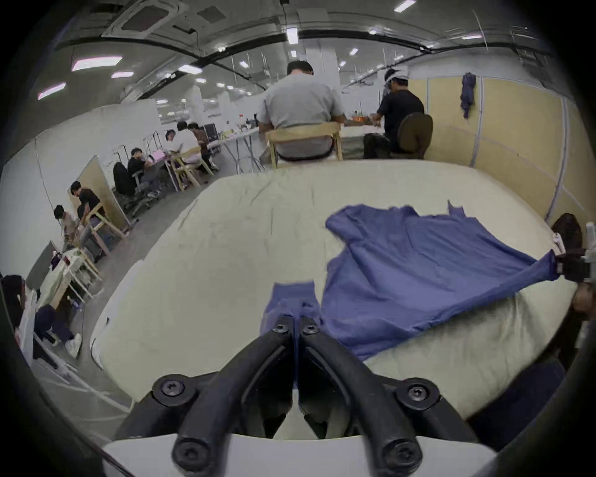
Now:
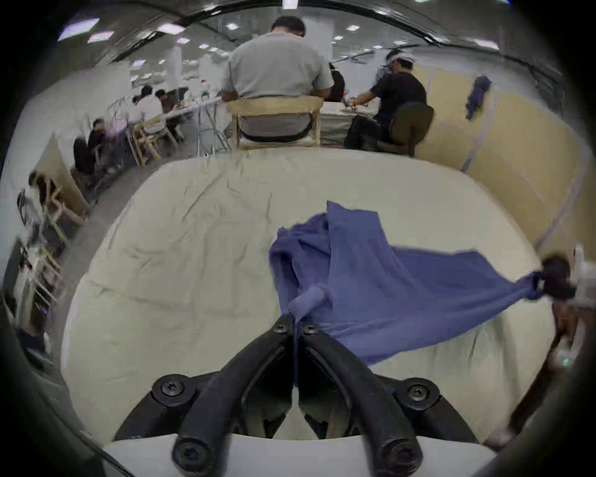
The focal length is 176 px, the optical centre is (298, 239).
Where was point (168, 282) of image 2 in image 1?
[244, 238]
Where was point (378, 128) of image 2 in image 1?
[388, 142]
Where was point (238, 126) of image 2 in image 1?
[275, 150]
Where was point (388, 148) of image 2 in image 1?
[400, 156]
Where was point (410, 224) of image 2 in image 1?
[413, 197]
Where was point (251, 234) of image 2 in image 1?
[303, 208]
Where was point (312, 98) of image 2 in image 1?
[331, 123]
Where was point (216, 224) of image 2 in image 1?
[276, 206]
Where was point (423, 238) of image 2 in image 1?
[424, 203]
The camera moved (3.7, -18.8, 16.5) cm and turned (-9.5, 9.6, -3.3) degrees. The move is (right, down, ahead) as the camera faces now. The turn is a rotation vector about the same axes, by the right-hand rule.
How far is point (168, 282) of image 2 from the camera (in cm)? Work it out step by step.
Same point in image 1: (244, 238)
Lens distortion: too large to triangulate
Depth ~ 30.4 cm
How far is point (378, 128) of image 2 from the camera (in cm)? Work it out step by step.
Same point in image 1: (388, 142)
Lens distortion: too large to triangulate
Depth ~ 110.3 cm
